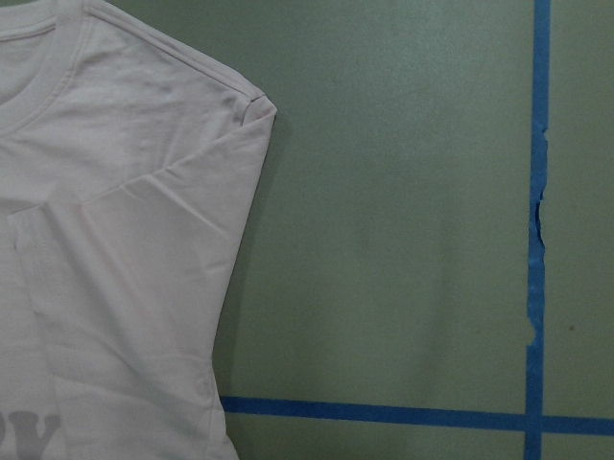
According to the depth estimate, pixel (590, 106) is 27 cm from the camera.
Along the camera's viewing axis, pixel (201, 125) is 28 cm out.
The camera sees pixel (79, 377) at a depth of 27 cm.
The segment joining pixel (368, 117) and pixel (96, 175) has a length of 18 cm.
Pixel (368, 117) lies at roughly 28 cm from the camera.
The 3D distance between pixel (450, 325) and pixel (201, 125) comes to 20 cm.
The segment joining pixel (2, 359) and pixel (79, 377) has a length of 5 cm.
